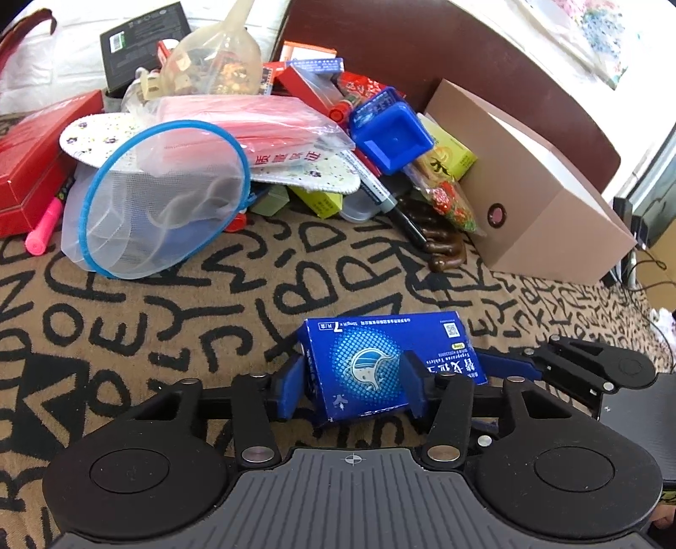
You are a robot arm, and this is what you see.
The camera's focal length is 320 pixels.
* **the blue medicine box seen at (x=379, y=360) camera distance:** 158 millimetres
* **the blue cube tub seen at (x=388, y=135) camera distance:** 241 millimetres
* **the pink packet seen at (x=252, y=119) camera distance:** 146 millimetres
* **the brown cardboard box seen at (x=541, y=202) camera distance:** 244 millimetres
* **the surface at (x=138, y=236) camera distance:** 135 millimetres
